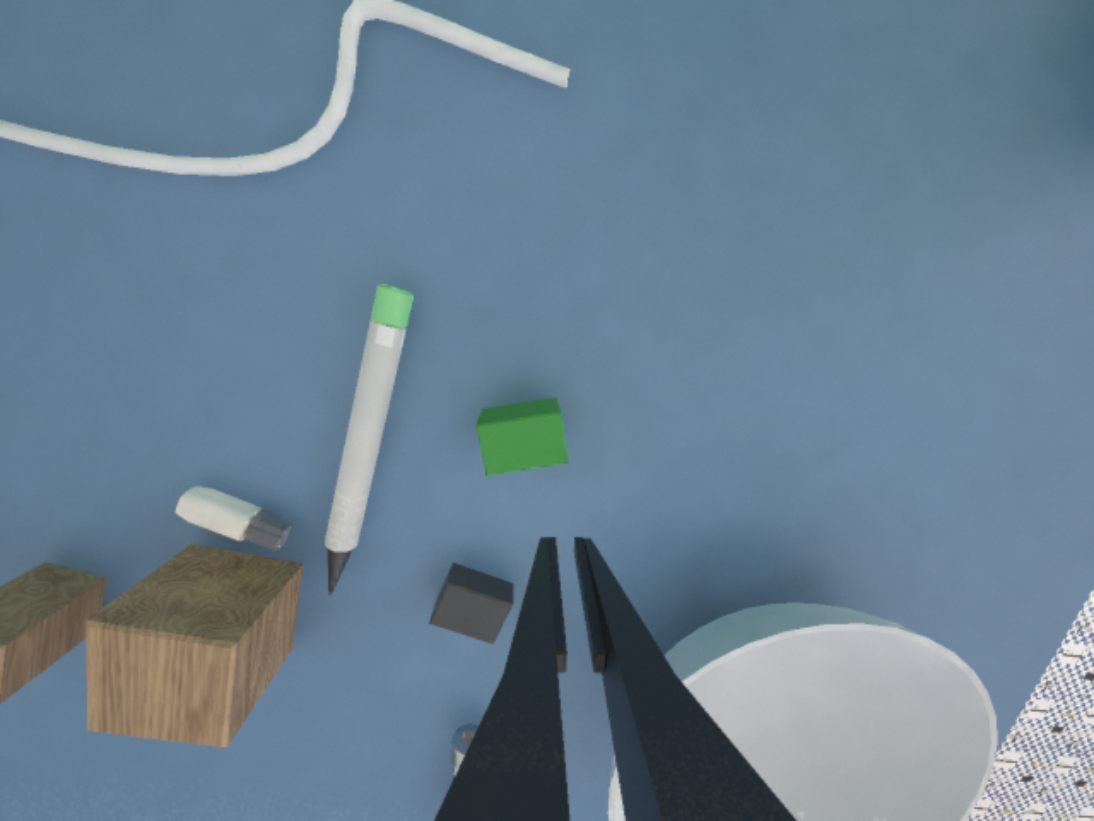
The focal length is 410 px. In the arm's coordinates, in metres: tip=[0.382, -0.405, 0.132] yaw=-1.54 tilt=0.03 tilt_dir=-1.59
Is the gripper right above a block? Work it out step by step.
Block: pixel (522, 437)
Where the gripper would land: (551, 465)
Error right in the picture ≈ -0.012 m
Error up in the picture ≈ 0.012 m
Picture right, in the arm's axes = (cos(yaw), sin(yaw)) = (cos(-1.54), sin(-1.54)) = (0.031, -1.000)
Picture up, in the arm's axes = (-sin(yaw), cos(yaw)) = (1.000, 0.031)
Move = error right × picture right + error up × picture up = -0.012 × (0.031, -1.000) + 0.012 × (1.000, 0.031) = (0.012, 0.012) m
New position = tip + move = (0.382, -0.405) + (0.012, 0.012) = (0.394, -0.393) m
Length of the move = √(0.012² + 0.012²) = 0.017 m
Lined up (within 0.02 m)? 0.017 < 0.02, so yes
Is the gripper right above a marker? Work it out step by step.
Marker: pixel (366, 425)
Where the gripper would land: (551, 465)
Error right in the picture ≈ -0.077 m
Error up in the picture ≈ 0.012 m
Picture right, in the arm's axes = (cos(yaw), sin(yaw)) = (cos(-1.54), sin(-1.54)) = (0.031, -1.000)
Picture up, in the arm's axes = (-sin(yaw), cos(yaw)) = (1.000, 0.031)
Move = error right × picture right + error up × picture up = -0.077 × (0.031, -1.000) + 0.012 × (1.000, 0.031) = (0.010, 0.077) m
New position = tip + move = (0.382, -0.405) + (0.010, 0.077) = (0.392, -0.328) m
Length of the move = √(0.010² + 0.077²) = 0.078 m
Lined up (within 0.02 m)? 0.078 ≥ 0.02, so no
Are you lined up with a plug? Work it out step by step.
Plug: pixel (233, 517)
Where the gripper would land: (551, 465)
Error right in the picture ≈ -0.138 m
Error up in the picture ≈ -0.031 m
Picture right, in the arm's axes = (cos(yaw), sin(yaw)) = (cos(-1.54), sin(-1.54)) = (0.031, -1.000)
Picture up, in the arm's axes = (-sin(yaw), cos(yaw)) = (1.000, 0.031)
Move = error right × picture right + error up × picture up = -0.138 × (0.031, -1.000) + (-0.031) × (1.000, 0.031) = (-0.035, 0.137) m
New position = tip + move = (0.382, -0.405) + (-0.035, 0.137) = (0.347, -0.268) m
Length of the move = √((-0.035)² + 0.137²) = 0.141 m
Lined up (within 0.02 m)? 0.141 ≥ 0.02, so no
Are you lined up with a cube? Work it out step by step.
Cube: pixel (192, 645)
Where the gripper would land: (551, 465)
Error right in the picture ≈ -0.132 m
Error up in the picture ≈ -0.062 m
Picture right, in the arm's axes = (cos(yaw), sin(yaw)) = (cos(-1.54), sin(-1.54)) = (0.031, -1.000)
Picture up, in the arm's axes = (-sin(yaw), cos(yaw)) = (1.000, 0.031)
Move = error right × picture right + error up × picture up = -0.132 × (0.031, -1.000) + (-0.062) × (1.000, 0.031) = (-0.066, 0.130) m
New position = tip + move = (0.382, -0.405) + (-0.066, 0.130) = (0.316, -0.275) m
Length of the move = √((-0.066)² + 0.130²) = 0.146 m
Lined up (within 0.02 m)? 0.146 ≥ 0.02, so no
